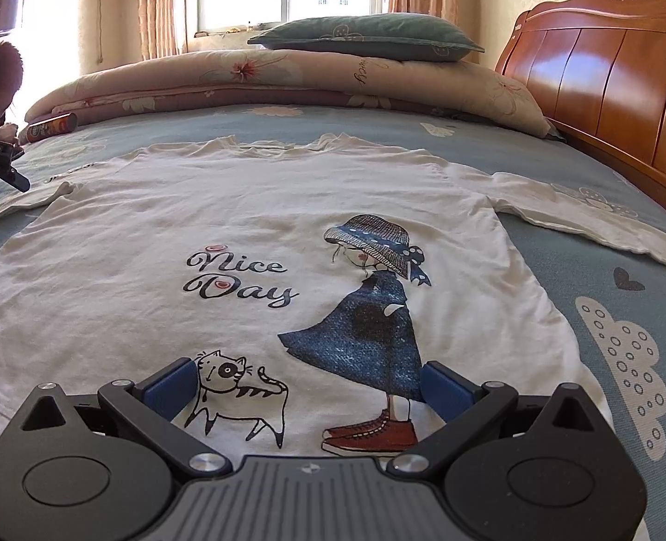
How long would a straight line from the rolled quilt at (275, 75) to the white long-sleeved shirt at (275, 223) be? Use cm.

The distance is about 79.1 cm.

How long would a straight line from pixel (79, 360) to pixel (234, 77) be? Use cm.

The distance is about 95.3 cm.

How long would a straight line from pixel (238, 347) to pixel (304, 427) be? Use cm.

The distance is about 5.3 cm.

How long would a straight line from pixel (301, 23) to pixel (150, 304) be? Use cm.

The distance is about 111.3 cm.

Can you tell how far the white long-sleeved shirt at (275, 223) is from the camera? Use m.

Maybe 0.261 m.

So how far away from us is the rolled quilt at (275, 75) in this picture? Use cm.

85.2 cm, roughly.

